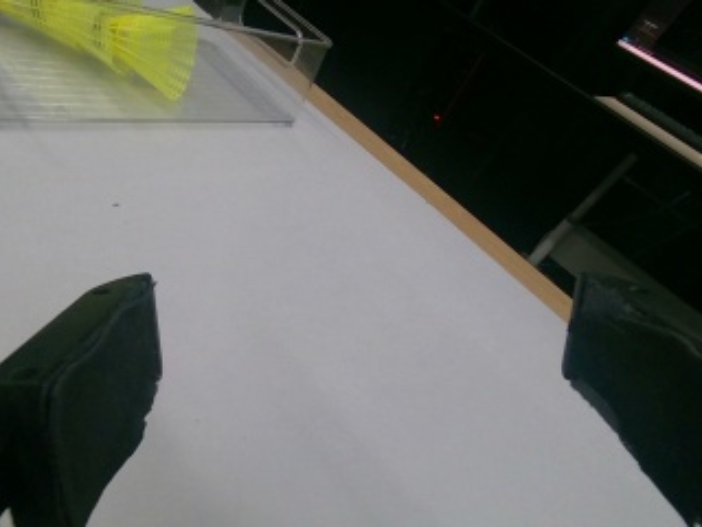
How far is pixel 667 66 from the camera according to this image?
1.376 metres

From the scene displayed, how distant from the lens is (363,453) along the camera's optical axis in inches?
8.39

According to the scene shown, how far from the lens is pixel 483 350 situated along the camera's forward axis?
317mm

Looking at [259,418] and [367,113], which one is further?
[367,113]

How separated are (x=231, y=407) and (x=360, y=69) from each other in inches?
58.77

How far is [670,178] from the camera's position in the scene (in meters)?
1.497

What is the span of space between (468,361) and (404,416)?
0.076m

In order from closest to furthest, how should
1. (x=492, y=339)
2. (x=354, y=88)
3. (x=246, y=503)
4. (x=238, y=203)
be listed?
(x=246, y=503) < (x=238, y=203) < (x=492, y=339) < (x=354, y=88)

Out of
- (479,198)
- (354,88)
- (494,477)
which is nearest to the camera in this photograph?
(494,477)

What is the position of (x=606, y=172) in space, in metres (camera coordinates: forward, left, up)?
(1.518, -0.785, 0.281)

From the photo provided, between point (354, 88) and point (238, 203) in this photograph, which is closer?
point (238, 203)

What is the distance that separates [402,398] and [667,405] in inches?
7.22

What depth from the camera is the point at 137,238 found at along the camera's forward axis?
0.793ft

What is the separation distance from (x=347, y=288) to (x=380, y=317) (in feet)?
0.088

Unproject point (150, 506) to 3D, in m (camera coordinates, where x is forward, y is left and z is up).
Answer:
(0.156, 0.068, -0.082)

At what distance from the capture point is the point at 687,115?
53.84 inches

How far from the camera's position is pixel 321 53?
384 mm

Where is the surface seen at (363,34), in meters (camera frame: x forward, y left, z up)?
(1.466, -0.035, 0.704)

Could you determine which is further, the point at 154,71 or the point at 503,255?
the point at 503,255

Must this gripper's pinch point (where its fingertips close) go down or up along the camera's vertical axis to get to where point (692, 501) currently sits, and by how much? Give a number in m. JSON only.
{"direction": "down", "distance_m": 0.025}

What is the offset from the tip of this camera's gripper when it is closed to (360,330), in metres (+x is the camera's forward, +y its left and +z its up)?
(0.161, -0.004, -0.030)

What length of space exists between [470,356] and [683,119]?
1434 millimetres

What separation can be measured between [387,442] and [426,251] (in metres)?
0.184

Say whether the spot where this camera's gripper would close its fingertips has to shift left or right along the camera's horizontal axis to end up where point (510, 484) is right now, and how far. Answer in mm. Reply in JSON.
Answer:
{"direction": "right", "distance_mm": 78}

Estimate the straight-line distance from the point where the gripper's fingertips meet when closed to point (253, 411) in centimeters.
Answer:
11.3

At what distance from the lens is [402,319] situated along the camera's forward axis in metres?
0.299

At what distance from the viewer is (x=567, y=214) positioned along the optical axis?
1.615m
